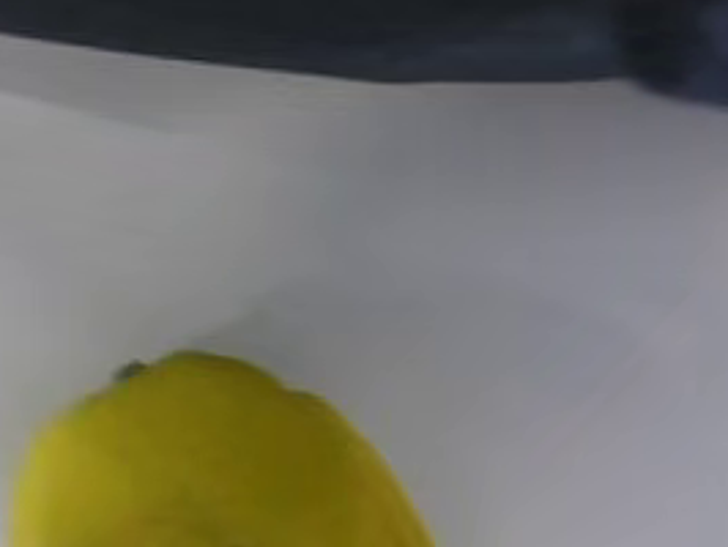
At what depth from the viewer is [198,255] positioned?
0.575 feet

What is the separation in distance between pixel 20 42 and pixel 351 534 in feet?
0.264

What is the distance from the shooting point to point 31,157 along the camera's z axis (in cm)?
17.0

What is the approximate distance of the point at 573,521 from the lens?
0.615 ft

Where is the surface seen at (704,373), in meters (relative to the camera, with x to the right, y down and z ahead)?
(0.051, 0.015, 0.199)

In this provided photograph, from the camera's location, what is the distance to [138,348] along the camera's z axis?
170 mm

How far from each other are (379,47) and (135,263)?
1.87 inches

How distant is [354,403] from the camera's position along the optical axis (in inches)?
7.05

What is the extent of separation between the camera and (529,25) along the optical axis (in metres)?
0.131

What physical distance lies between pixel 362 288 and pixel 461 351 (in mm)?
17

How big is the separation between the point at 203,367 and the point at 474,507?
0.058 m

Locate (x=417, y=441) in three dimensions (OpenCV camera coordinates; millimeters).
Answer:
(7, 23, 181)

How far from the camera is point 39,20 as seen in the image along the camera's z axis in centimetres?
14.8

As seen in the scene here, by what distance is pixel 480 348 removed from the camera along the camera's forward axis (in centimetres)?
18.7

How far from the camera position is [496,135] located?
19.4 centimetres

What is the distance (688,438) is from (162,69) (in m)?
0.092

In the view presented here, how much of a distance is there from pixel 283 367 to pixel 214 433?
4.6 cm

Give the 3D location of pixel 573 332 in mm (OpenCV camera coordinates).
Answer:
(30, 8, 193)
